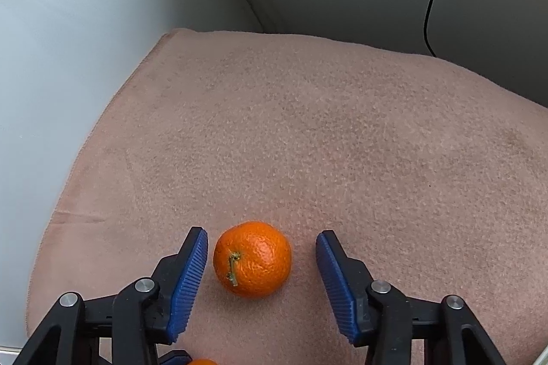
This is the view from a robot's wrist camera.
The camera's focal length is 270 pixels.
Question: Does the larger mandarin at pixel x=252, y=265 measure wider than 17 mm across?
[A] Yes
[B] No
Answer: A

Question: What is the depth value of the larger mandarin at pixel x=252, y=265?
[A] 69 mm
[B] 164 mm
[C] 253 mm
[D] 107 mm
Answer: D

